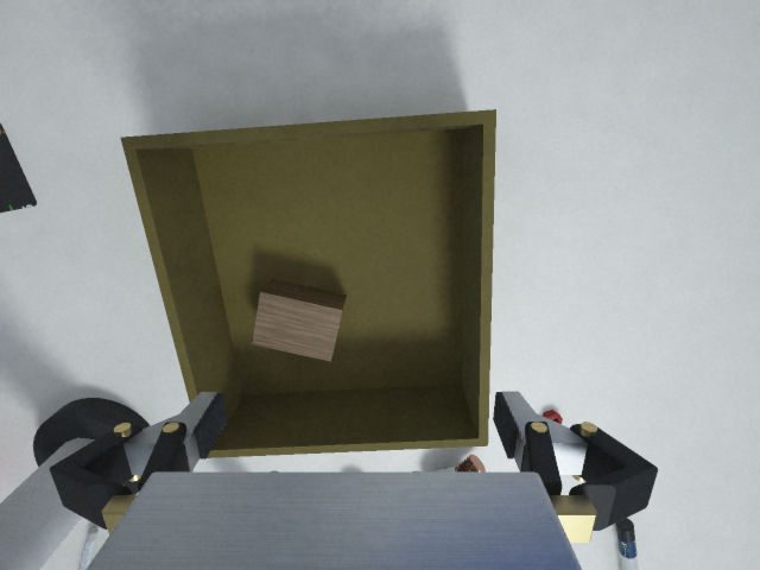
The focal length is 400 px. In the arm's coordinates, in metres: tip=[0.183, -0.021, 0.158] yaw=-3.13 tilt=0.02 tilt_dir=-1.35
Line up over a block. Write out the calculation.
Block: at (298, 318)
Spot straight below the gripper: (372, 282)
Error right in the picture: about -0.046 m
Error up in the picture: about -0.014 m
Picture right, in the arm's axes = (cos(yaw), sin(yaw)) = (cos(-3.13), sin(-3.13)) = (-1.000, -0.012)
Picture up, in the arm's axes = (-sin(yaw), cos(yaw)) = (0.012, -1.000)
Move = error right * picture right + error up * picture up = -0.046 * (-1.000, -0.012) + (-0.014) * (0.012, -1.000) = (0.046, 0.015) m
New position = tip + move = (0.183, -0.021) + (0.046, 0.015) = (0.229, -0.006) m
Length of the move = sqrt(0.046^2 + 0.015^2) = 0.048 m
Lined up to begin with (within 0.02 m)? 0.048 >= 0.02, so no
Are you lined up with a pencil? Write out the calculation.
Pencil: at (88, 548)
Spot straight below the gripper: (372, 282)
Error right in the picture: about -0.260 m
Error up in the picture: about -0.248 m
Picture right, in the arm's axes = (cos(yaw), sin(yaw)) = (cos(-3.13), sin(-3.13)) = (-1.000, -0.012)
Picture up, in the arm's axes = (-sin(yaw), cos(yaw)) = (0.012, -1.000)
Move = error right * picture right + error up * picture up = -0.260 * (-1.000, -0.012) + (-0.248) * (0.012, -1.000) = (0.257, 0.251) m
New position = tip + move = (0.183, -0.021) + (0.257, 0.251) = (0.440, 0.230) m
Length of the move = sqrt(0.257^2 + 0.251^2) = 0.359 m
Lined up (within 0.02 m)? 0.359 >= 0.02, so no
